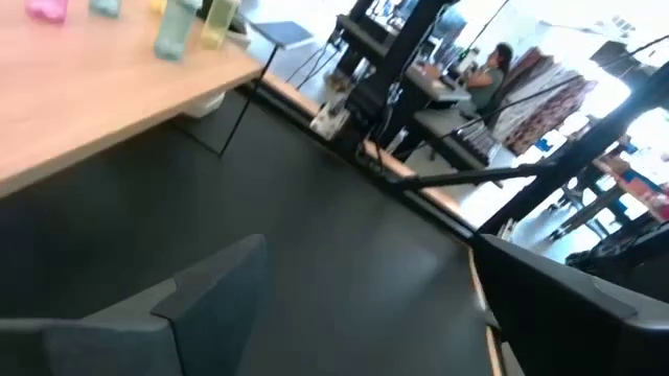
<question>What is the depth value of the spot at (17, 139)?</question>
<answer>Around 0.167 meters.</answer>
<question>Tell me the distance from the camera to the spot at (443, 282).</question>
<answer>Around 0.574 meters.</answer>
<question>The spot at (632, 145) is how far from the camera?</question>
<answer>Around 3.894 meters.</answer>
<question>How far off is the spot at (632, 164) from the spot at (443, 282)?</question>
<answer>Around 4.622 meters.</answer>
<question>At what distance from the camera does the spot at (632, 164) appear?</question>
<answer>Around 3.853 meters.</answer>
